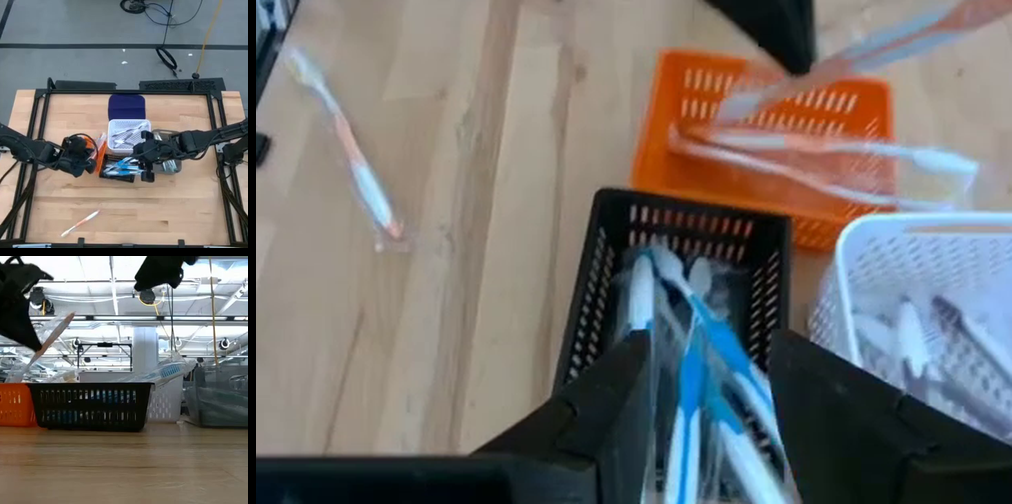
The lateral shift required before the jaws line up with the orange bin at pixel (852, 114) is 12 cm right.
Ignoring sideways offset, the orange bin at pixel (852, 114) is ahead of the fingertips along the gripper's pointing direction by 26 cm.
